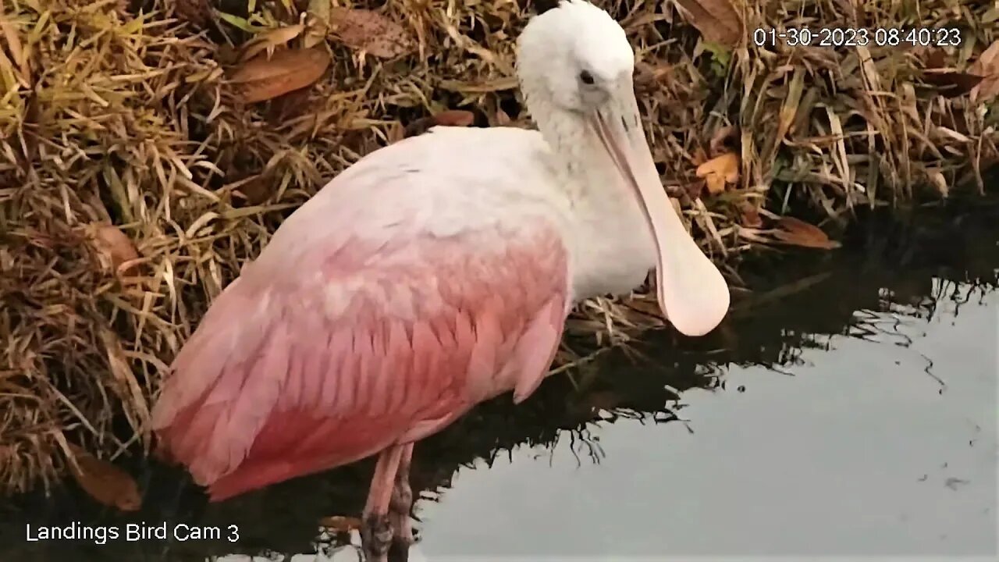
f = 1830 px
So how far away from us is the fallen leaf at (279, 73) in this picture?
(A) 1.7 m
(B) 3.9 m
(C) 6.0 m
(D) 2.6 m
(A) 1.7 m
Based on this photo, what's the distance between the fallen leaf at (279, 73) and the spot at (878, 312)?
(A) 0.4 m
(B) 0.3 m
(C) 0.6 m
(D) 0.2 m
(C) 0.6 m
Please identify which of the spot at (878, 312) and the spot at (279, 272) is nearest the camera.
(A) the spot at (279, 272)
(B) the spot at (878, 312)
(A) the spot at (279, 272)
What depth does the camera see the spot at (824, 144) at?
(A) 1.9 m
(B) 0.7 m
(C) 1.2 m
(A) 1.9 m
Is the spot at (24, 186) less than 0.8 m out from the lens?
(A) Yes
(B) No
(B) No
